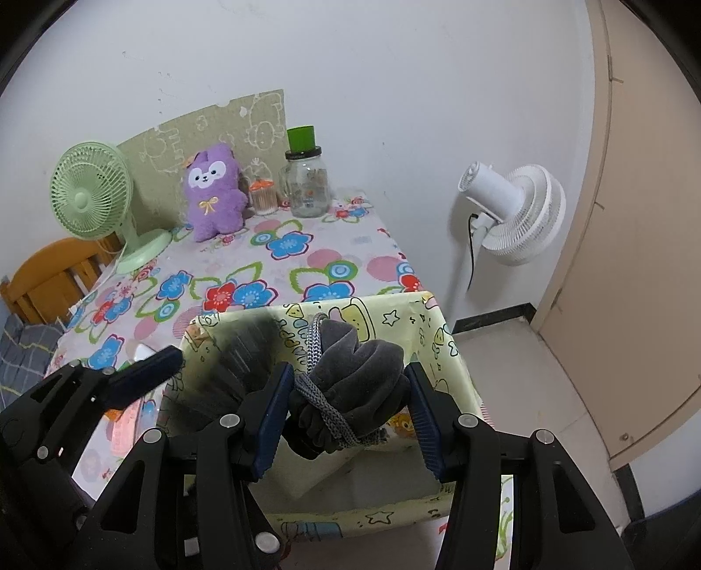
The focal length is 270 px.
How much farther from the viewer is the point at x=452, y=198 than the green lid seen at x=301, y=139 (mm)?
274mm

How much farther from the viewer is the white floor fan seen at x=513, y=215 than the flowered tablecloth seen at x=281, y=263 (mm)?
127mm

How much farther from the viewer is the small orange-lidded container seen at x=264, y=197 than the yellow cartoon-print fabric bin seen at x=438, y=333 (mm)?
369mm

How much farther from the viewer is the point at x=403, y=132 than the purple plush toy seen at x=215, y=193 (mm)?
87mm

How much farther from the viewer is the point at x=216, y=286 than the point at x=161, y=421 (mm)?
261mm

